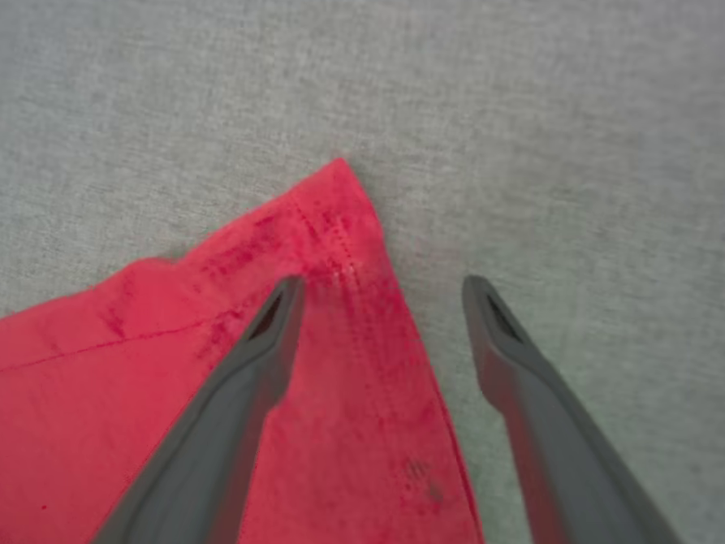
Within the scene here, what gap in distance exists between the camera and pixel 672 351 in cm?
10.6

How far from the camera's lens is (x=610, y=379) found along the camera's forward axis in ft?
0.354

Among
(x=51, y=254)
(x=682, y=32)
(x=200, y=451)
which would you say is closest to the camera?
(x=200, y=451)

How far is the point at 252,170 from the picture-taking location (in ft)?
0.390

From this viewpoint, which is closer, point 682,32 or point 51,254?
point 682,32

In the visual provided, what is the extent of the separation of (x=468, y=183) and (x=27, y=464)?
16.6 centimetres

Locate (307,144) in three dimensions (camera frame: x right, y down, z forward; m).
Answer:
(-0.016, -0.038, 0.117)

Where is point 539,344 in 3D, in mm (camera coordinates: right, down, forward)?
(49, 20, 110)

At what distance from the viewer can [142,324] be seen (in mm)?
121

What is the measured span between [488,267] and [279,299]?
5.8 cm

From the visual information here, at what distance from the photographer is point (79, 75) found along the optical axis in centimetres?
12.7

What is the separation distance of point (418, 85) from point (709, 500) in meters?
0.145

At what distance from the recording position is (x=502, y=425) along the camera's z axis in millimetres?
112

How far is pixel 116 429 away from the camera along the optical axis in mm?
125

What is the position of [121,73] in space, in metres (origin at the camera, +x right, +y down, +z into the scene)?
(-0.077, -0.063, 0.125)

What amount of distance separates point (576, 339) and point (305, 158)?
3.66 inches

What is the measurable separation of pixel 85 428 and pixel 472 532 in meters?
0.121

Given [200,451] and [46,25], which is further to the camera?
[46,25]

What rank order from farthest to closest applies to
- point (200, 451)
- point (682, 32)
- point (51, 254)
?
point (51, 254) > point (682, 32) > point (200, 451)

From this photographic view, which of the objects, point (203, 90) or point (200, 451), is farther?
point (203, 90)

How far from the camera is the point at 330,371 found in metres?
0.112

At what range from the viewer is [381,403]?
0.109 metres

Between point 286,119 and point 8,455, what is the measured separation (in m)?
0.143
